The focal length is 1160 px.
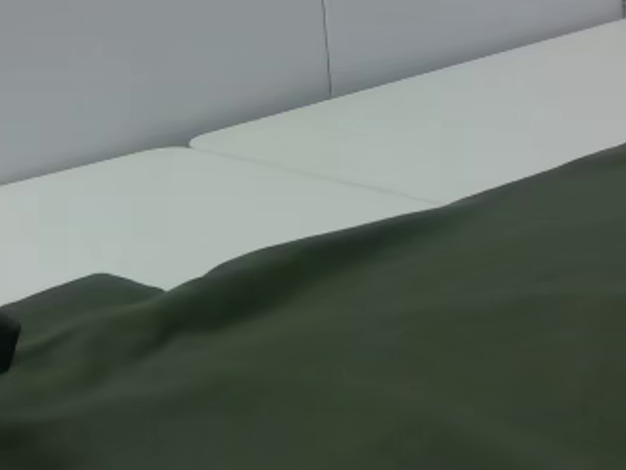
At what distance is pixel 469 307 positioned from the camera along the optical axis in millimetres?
553

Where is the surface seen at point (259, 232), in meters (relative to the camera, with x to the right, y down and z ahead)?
(-0.033, -0.002, 0.721)

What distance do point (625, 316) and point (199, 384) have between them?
18.9cm

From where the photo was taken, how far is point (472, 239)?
0.648 metres

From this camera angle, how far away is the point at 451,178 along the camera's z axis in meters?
0.792

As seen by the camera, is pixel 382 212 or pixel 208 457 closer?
pixel 208 457

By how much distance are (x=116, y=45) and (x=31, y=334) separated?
44.0 centimetres

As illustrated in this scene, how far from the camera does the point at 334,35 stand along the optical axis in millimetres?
1090

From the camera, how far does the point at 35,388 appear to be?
0.493 metres

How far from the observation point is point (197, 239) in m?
0.716

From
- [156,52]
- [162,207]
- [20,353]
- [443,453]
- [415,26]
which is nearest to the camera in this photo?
[443,453]

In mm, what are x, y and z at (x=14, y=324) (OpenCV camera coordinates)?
(-121, 36, 465)

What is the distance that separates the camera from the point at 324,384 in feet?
1.579

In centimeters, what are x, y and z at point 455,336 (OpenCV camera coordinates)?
(6.2, 4.4, 52.1)

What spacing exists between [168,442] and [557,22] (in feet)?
3.061

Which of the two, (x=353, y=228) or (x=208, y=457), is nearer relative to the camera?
(x=208, y=457)

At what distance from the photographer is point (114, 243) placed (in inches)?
28.48

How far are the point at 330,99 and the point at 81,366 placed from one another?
0.631 m

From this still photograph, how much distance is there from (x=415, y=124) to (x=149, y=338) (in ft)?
1.520

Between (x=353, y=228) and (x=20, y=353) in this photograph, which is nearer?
(x=20, y=353)

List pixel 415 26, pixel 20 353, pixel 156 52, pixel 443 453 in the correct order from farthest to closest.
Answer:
pixel 415 26 > pixel 156 52 > pixel 20 353 > pixel 443 453

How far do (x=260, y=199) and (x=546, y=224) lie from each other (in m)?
0.206

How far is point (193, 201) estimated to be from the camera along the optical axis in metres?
0.804
